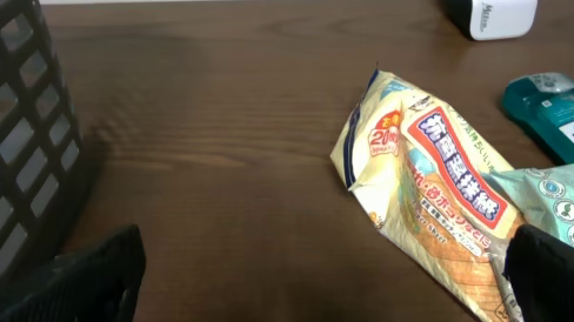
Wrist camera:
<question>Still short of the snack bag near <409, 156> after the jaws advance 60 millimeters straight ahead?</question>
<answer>yes</answer>
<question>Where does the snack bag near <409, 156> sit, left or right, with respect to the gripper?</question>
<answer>right</answer>
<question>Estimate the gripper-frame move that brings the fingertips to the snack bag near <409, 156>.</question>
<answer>right by 2.2 inches; down by 2.3 inches; forward by 5.2 inches</answer>
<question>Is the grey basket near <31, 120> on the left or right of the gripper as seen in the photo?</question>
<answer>left</answer>
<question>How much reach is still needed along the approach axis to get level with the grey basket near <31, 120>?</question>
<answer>approximately 4.1 inches</answer>
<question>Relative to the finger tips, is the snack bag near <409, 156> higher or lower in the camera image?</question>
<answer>higher</answer>
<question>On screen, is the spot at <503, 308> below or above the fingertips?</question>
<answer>below</answer>
